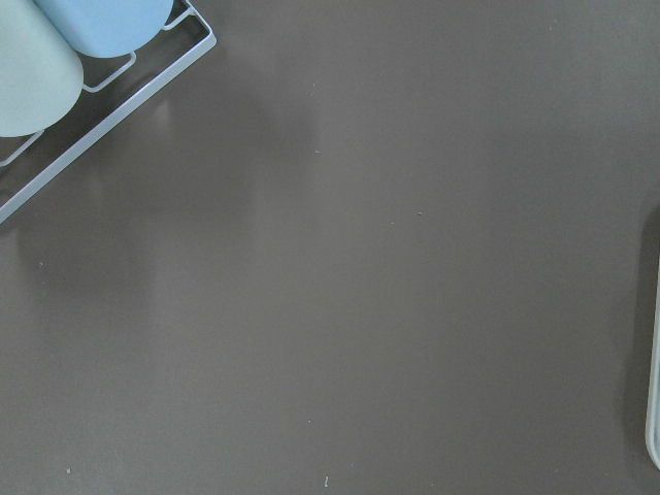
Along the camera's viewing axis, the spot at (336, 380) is 0.352 m out.
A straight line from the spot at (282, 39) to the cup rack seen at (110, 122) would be 0.144 m long.
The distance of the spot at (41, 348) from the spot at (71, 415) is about 0.054 m.
